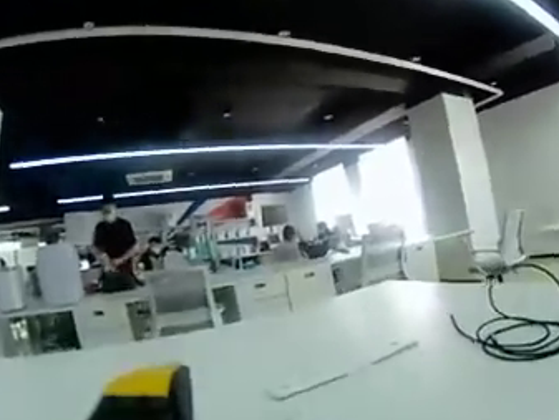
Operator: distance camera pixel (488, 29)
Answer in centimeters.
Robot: Looks like 291.8 cm.
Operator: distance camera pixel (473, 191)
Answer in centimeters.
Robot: Looks like 405.0 cm.
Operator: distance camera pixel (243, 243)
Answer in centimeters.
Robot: Looks like 628.1 cm.
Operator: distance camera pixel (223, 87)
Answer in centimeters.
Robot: Looks like 381.6 cm.
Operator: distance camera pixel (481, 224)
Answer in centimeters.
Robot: Looks like 400.8 cm.
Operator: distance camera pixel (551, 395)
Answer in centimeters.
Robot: Looks like 26.7 cm.
